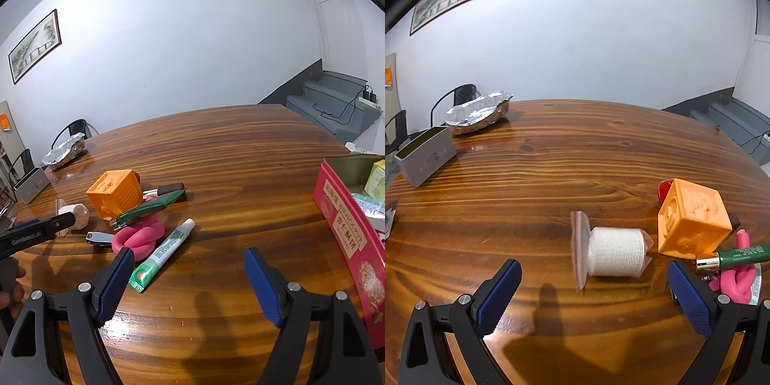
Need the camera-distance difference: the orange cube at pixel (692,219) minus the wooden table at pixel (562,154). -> I'd say -0.159 m.
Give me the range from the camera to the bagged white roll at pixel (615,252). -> Somewhere near 0.118 m.
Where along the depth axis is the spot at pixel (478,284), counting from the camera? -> Roughly 0.127 m from the viewpoint.
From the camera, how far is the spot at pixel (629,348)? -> I'd say 0.092 m.
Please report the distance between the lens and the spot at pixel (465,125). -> 0.321 m, roughly.
